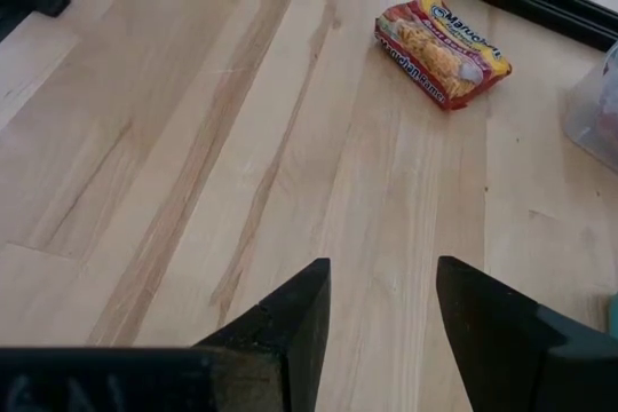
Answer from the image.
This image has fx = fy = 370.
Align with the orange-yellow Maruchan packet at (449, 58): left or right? right
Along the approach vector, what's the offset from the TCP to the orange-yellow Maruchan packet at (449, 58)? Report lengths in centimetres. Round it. 29
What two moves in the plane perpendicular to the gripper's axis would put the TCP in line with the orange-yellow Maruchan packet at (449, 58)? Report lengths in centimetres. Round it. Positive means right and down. [9, -7]
